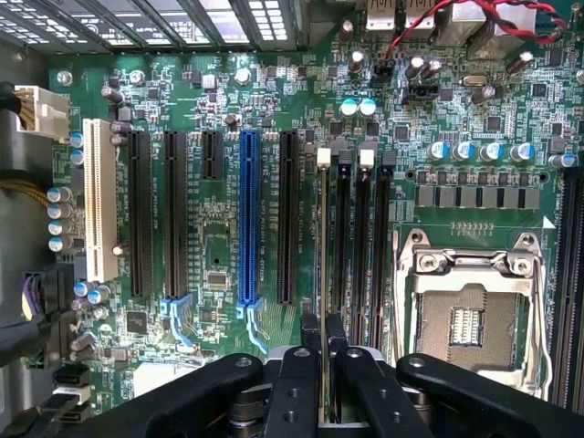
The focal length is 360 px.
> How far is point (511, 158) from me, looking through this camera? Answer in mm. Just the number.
180
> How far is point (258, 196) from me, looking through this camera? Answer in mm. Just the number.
191
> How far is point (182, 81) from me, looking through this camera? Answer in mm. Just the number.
192
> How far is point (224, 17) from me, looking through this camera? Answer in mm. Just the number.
155
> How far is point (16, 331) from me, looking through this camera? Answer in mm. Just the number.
147
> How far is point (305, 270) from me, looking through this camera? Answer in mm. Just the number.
194
